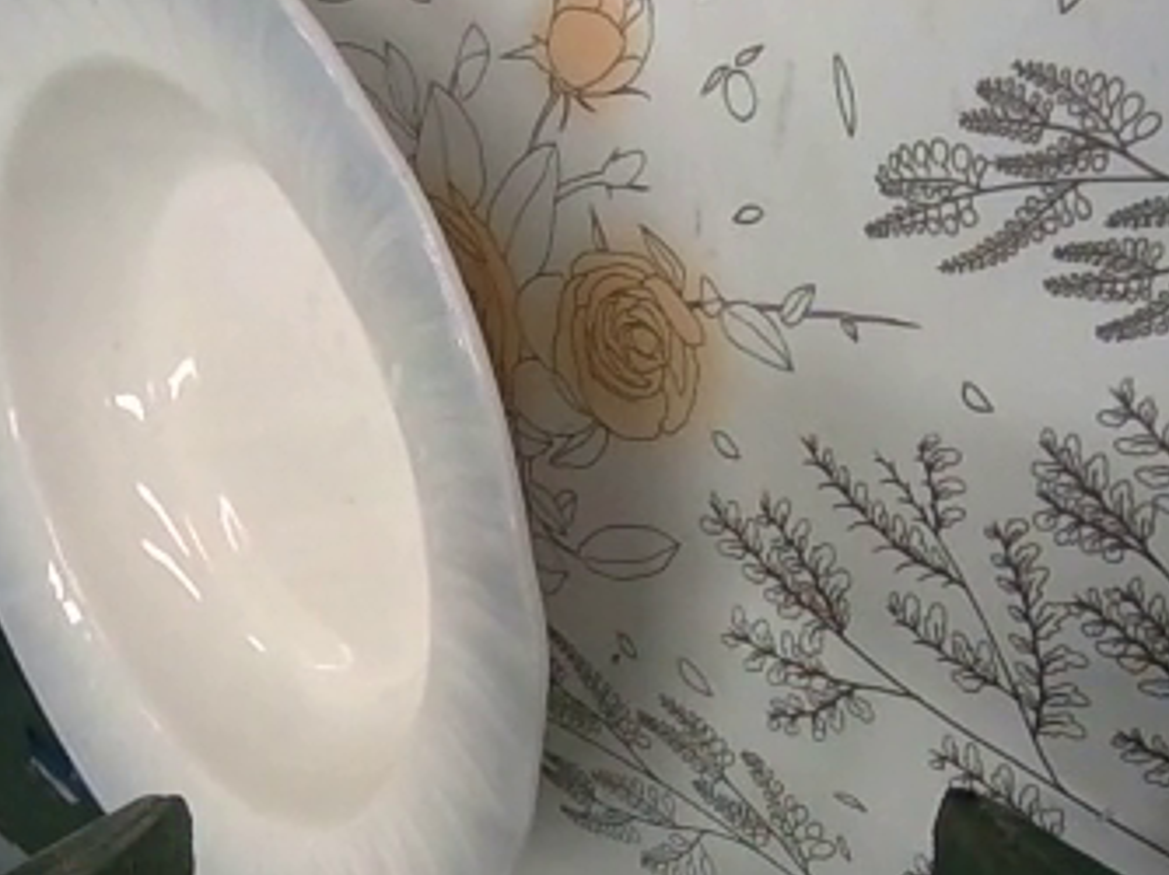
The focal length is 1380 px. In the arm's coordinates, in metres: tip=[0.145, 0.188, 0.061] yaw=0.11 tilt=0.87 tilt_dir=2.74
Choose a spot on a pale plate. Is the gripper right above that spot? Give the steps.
Pale plate: at (197, 341)
Where the gripper would land: (836, 668)
Gap right in the image ≈ -0.135 m
Gap up in the image ≈ 0.019 m
Image right, in the arm's axes = (cos(yaw), sin(yaw)) = (cos(0.11), sin(0.11)) = (0.994, 0.110)
Image up, in the arm's axes = (-sin(yaw), cos(yaw)) = (-0.110, 0.994)
Move = gap right × image right + gap up × image up = -0.135 × (0.994, 0.110) + 0.019 × (-0.110, 0.994) = (-0.136, 0.004) m
New position = tip + move = (0.145, 0.188) + (-0.136, 0.004) = (0.009, 0.192) m
Distance to move = √((-0.136)² + 0.004²) = 0.136 m
Lined up (within 0.02 m)? 0.136 ≥ 0.02, so no
